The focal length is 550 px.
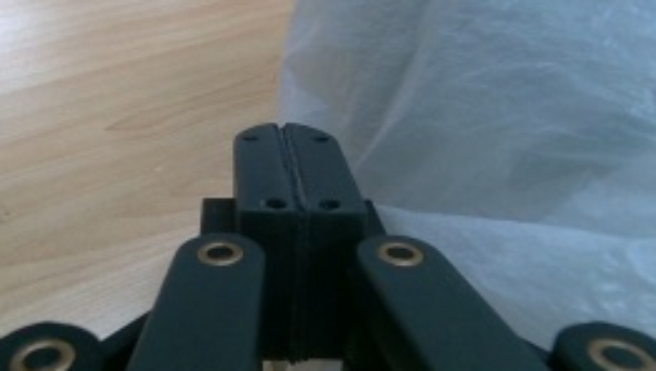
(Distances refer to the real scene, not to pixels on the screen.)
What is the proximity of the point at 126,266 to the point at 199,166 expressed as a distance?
0.252 ft

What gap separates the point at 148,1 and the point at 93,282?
231 mm

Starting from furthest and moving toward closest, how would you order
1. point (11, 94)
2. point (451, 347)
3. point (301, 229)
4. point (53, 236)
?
1. point (11, 94)
2. point (53, 236)
3. point (301, 229)
4. point (451, 347)

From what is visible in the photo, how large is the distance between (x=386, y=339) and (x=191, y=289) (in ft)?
0.082

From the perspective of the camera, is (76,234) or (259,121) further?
(259,121)

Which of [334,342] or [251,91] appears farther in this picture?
[251,91]

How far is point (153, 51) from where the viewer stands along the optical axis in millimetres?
345

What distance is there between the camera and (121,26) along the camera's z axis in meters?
0.348

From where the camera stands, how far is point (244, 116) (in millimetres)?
338

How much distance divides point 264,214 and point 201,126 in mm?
245

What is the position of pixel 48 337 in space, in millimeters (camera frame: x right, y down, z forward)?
(-32, 18, 59)

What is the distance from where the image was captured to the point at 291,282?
0.089 metres

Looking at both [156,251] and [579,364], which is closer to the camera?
[579,364]

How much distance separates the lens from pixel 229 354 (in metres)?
0.057

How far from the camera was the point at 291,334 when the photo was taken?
9.1 cm

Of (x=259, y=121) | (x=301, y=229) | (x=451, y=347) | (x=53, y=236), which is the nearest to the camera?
(x=451, y=347)

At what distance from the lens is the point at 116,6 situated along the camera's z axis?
36.0 cm

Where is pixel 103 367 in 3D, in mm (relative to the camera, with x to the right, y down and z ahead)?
(-25, 20, 57)

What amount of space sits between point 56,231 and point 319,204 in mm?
195

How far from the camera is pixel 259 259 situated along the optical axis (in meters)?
0.075

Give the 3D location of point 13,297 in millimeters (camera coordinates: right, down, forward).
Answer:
(-133, 47, 213)

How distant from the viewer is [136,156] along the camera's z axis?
0.285m

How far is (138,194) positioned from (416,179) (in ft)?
0.577
